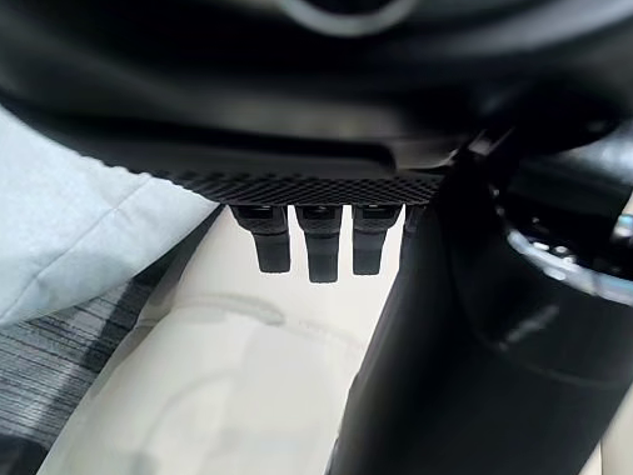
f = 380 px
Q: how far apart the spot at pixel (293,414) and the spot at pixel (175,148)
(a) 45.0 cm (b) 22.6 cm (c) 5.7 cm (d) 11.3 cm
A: (b) 22.6 cm
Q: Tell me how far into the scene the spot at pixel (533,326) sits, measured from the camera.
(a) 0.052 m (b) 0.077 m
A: (a) 0.052 m
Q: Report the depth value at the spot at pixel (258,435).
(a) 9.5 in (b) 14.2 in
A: (a) 9.5 in
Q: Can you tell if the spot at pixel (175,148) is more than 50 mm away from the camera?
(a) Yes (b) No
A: (a) Yes
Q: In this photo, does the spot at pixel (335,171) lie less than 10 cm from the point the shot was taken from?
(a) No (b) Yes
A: (b) Yes
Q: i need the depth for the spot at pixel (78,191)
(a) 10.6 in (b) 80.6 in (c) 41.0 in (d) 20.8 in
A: (a) 10.6 in
